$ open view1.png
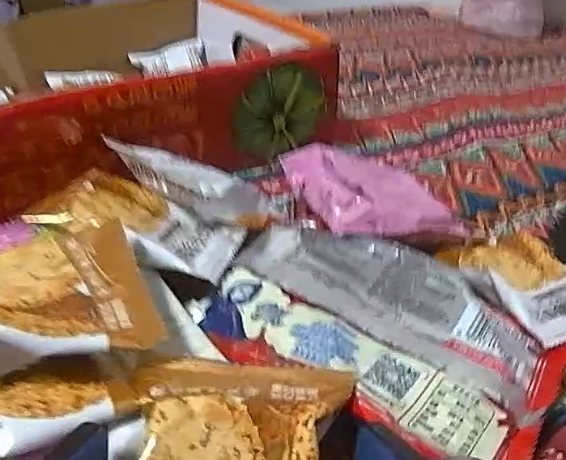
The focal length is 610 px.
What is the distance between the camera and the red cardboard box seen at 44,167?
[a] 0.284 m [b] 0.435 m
[a] 0.284 m
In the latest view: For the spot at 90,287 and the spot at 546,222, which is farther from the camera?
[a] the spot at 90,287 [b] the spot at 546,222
[b] the spot at 546,222
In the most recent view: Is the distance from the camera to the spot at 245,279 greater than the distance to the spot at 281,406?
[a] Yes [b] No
[a] Yes
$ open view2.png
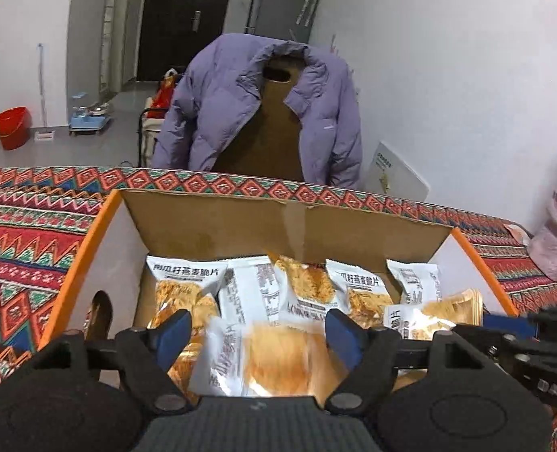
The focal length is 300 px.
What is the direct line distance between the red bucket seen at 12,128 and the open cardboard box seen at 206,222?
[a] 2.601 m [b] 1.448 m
[a] 2.601 m
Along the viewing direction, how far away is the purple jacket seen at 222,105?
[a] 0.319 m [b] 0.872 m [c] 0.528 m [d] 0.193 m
[b] 0.872 m
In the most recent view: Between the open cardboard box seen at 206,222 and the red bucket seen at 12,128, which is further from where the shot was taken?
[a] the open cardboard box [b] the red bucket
[b] the red bucket
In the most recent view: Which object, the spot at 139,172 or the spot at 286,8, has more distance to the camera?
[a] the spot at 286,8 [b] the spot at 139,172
[a] the spot at 286,8
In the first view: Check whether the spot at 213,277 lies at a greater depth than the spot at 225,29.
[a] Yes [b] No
[b] No
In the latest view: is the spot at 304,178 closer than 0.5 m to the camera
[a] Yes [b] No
[b] No
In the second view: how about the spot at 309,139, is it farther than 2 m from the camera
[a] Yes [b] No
[b] No
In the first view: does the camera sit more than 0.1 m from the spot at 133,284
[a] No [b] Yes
[b] Yes
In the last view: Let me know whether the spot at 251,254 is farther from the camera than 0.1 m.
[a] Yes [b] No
[a] Yes
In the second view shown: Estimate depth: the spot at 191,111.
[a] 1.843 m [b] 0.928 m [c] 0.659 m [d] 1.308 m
[b] 0.928 m
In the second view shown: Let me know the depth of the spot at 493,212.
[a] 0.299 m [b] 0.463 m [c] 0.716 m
[c] 0.716 m
